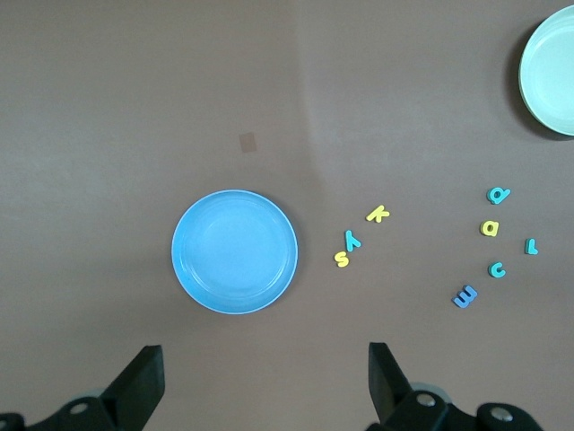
the point at [301, 272] z distance from camera:
576 millimeters
distance between the point at [49, 152] and the point at [219, 340]:
412 millimeters
measured depth of the point at [173, 150]:
556 millimeters
depth to the point at [347, 276]:
578 millimeters
dist the point at [247, 342] to the point at [347, 276]:
203 millimeters
true distance the point at [301, 272] to the point at [486, 245]:
311 millimeters
